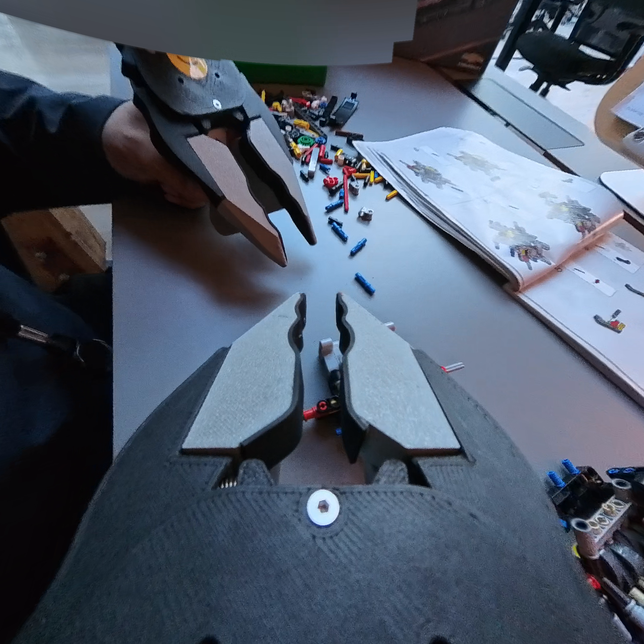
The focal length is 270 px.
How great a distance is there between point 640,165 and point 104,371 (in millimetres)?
593

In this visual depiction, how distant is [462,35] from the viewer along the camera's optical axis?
0.525 meters

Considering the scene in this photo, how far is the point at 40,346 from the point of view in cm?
19.1

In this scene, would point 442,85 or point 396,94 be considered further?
point 442,85

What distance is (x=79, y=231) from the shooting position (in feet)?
2.975

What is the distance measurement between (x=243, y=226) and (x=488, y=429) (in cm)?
18.8

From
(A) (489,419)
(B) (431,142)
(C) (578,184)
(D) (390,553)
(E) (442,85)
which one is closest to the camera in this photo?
(D) (390,553)

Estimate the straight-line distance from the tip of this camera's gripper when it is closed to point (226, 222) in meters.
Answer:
0.121

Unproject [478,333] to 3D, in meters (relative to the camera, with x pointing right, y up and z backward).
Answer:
(0.134, -0.010, -0.232)

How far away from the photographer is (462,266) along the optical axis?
0.896 feet

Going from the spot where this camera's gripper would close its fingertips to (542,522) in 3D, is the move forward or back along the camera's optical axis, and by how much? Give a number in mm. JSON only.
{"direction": "back", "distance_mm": 101}

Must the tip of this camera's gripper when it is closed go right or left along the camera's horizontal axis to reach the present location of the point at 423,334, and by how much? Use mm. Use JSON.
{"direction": "right", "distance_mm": 86}

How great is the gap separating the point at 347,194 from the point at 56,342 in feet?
0.962

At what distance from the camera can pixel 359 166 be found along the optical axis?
1.113 ft

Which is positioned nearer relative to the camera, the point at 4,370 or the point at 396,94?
the point at 4,370

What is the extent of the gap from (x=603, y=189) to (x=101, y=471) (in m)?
0.565

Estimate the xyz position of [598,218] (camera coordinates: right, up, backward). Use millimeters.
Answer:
(299, 112, -292)

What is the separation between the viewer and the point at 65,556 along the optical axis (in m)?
0.183

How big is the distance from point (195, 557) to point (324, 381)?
15.5 centimetres

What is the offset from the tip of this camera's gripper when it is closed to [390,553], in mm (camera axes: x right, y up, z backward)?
(12, -52, 109)

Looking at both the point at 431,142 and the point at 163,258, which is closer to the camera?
the point at 163,258

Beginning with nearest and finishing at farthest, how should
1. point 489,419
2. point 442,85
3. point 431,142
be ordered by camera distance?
point 489,419
point 431,142
point 442,85

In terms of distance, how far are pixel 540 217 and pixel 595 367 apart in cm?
16.9

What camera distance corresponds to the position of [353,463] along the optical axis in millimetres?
171

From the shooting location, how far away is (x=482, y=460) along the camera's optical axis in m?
0.062

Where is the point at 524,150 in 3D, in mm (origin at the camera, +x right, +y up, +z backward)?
(312, 266, -417)

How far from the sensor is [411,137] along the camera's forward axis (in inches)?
15.70
